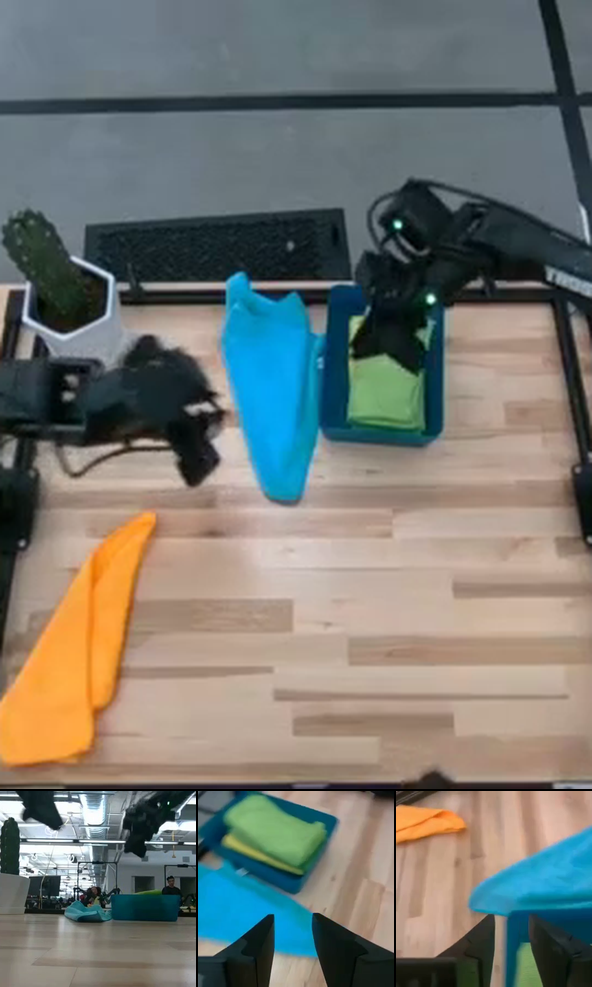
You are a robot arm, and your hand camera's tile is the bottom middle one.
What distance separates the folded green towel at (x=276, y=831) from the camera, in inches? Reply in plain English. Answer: 14.2 inches or so.
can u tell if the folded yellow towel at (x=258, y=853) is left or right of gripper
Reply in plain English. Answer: left
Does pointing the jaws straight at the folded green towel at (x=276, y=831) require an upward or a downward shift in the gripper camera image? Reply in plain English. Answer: Up, as the camera sees it.
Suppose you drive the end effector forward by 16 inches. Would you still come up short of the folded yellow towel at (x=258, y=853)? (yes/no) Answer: no
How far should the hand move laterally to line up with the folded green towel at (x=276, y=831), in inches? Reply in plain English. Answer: Approximately 0.5 inches to the left.
